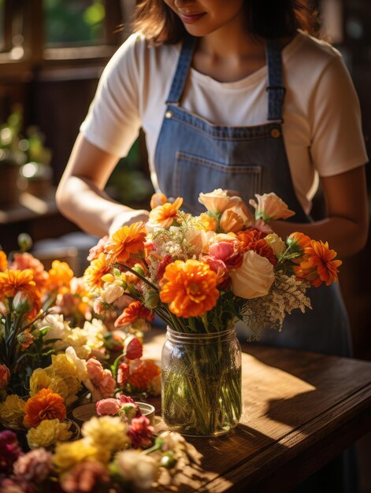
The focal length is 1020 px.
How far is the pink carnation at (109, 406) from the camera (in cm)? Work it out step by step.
Edge pixels: (95, 407), (120, 407)
Actual size ≈ 3.6 cm
Apparent size = 120 - 95 = 25 px
Distance from the camera = focal length · actual size / apparent size = 1020 · 3.6 / 25 = 146.9 cm
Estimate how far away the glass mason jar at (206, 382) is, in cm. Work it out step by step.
Edge pixels: (201, 334), (201, 436)
Actual size ≈ 14.8 cm
Apparent size = 436 - 334 = 102 px
Distance from the camera = focal length · actual size / apparent size = 1020 · 14.8 / 102 = 148.0 cm
